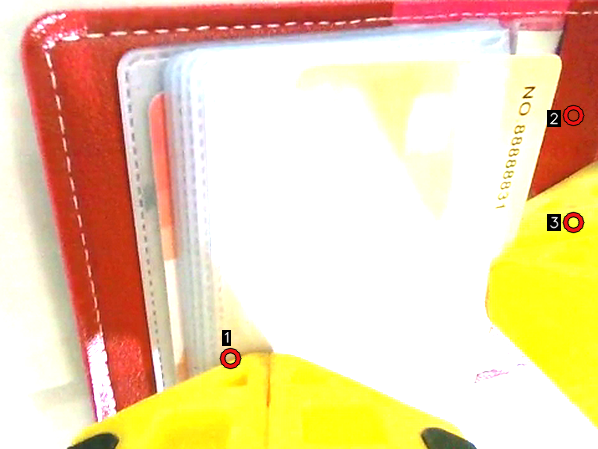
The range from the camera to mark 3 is 11 centimeters.
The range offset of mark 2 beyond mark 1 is 3 centimeters.
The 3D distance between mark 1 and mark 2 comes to 10 centimeters.
